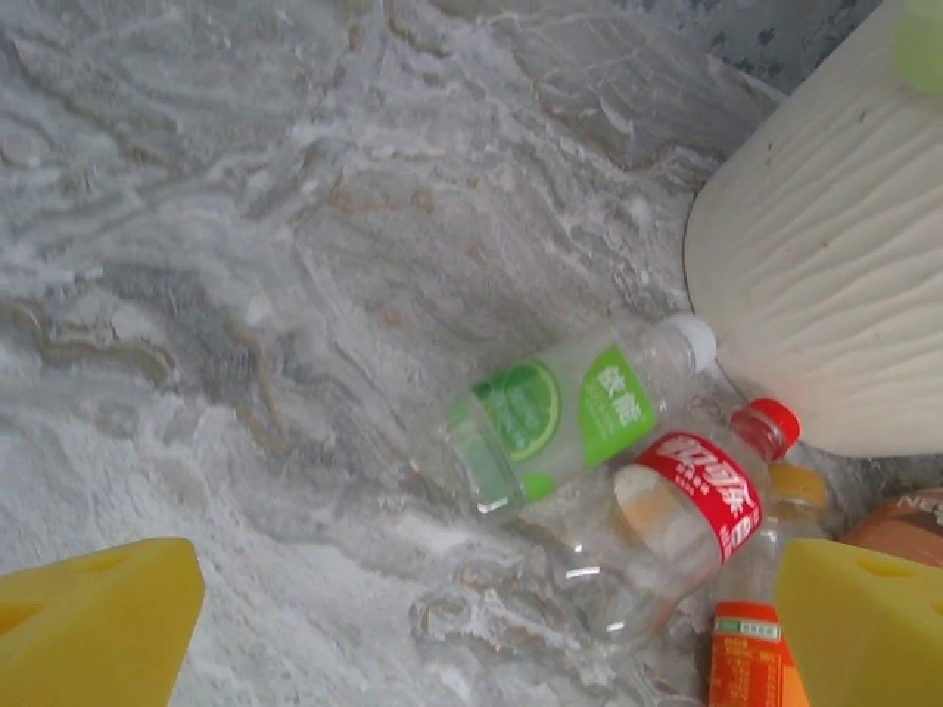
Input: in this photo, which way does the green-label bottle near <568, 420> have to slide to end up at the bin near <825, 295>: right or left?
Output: right
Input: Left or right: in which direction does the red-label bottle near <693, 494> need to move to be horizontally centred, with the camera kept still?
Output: left
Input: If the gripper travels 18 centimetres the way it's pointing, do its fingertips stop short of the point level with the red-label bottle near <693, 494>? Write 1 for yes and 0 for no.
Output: 0
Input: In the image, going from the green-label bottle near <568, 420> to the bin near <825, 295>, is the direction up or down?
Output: up
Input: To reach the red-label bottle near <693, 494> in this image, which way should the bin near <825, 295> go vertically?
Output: down
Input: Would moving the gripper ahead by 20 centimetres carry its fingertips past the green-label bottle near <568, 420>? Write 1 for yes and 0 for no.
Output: 1
